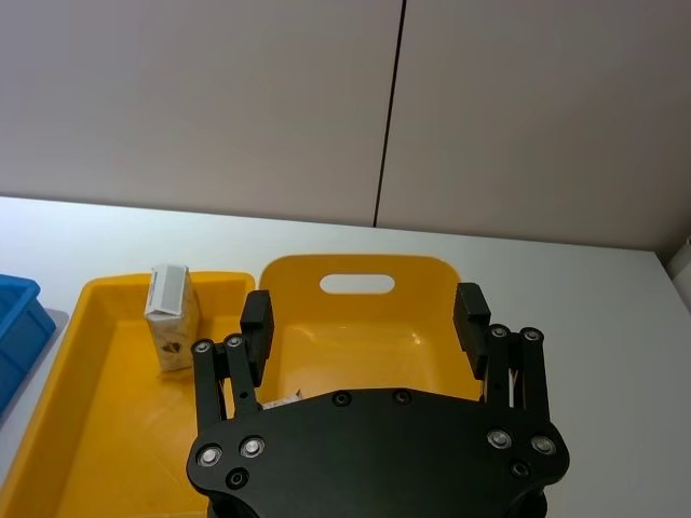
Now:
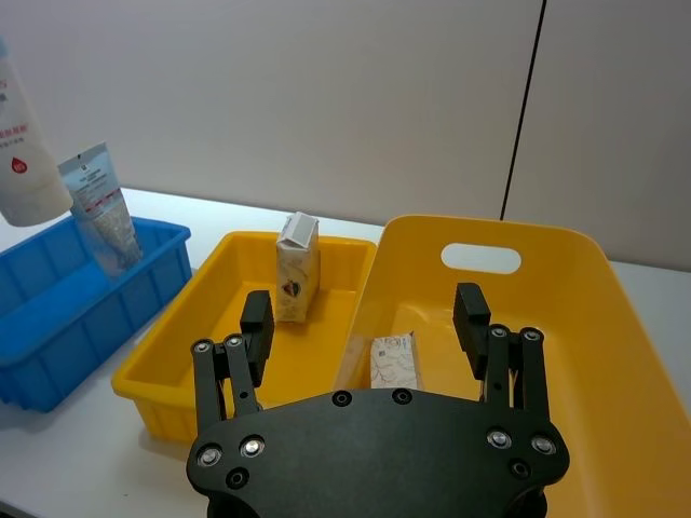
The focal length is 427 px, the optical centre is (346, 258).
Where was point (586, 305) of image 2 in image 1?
[450, 328]
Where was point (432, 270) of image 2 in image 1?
[313, 297]
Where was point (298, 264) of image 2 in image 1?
[174, 329]
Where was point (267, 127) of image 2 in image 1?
[107, 125]
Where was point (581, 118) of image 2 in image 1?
[445, 119]
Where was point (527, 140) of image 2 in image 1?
[396, 139]
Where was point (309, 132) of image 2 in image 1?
[160, 130]
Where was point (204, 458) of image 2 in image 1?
on the gripper
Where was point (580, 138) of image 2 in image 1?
[445, 137]
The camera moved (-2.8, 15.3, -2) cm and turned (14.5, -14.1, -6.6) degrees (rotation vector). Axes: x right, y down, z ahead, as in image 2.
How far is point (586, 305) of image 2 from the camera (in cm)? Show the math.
Same point in image 1: (450, 328)
Lens distortion: small
Without the rotation = (450, 328) rotated by (-14.5, 14.1, 6.6) degrees = (569, 482)
Disparity in y = 482 - 305 = 177 px
Pixels from centre = 482 - 258 = 224 px
Depth = (focal length * move down - pixels from centre * move ahead) / disparity = (427 * 15.3 - 224 * (-2)) / 177 = (6533.1 - (-448)) / 177 = 6981.1 / 177 = 39.4 cm
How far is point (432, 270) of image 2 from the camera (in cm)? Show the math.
Same point in image 1: (313, 297)
Lens distortion: small
Without the rotation = (313, 297) rotated by (-14.5, 14.1, 6.6) degrees = (409, 414)
Disparity in y = 414 - 270 = 144 px
Pixels from centre = 414 - 258 = 156 px
Depth = (focal length * move down - pixels from centre * move ahead) / disparity = (427 * 15.3 - 156 * (-2)) / 144 = (6533.1 - (-312)) / 144 = 6845.1 / 144 = 47.5 cm
